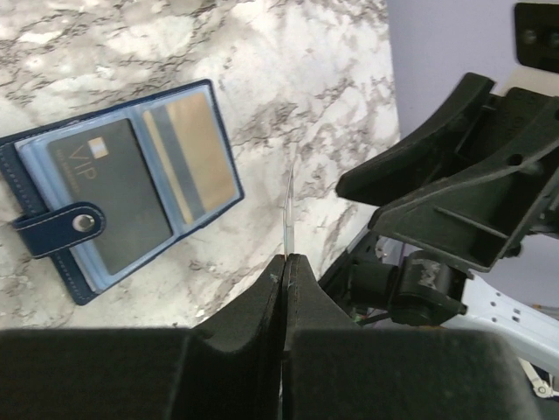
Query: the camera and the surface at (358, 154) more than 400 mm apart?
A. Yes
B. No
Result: A.
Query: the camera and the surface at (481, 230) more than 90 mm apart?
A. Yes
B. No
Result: A.
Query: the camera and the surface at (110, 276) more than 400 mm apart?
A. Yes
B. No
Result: B.
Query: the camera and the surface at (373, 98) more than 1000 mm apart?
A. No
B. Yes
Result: A.
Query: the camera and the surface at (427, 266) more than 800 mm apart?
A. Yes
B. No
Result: B.
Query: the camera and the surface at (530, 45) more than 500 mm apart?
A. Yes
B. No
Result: B.
